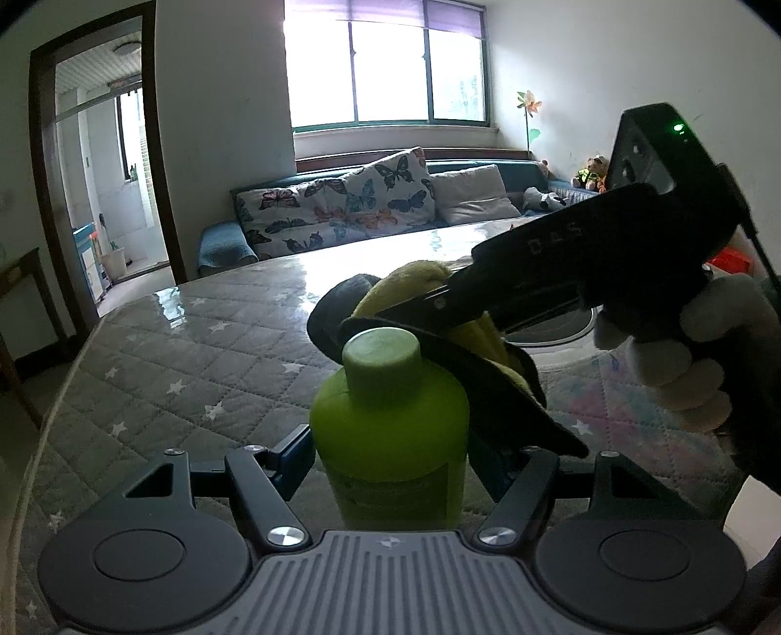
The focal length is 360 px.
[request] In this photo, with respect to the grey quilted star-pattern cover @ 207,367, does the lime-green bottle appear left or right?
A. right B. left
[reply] A
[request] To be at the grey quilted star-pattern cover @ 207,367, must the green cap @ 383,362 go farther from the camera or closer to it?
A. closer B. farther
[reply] B
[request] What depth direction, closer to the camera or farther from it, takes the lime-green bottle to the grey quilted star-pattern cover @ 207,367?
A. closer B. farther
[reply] B
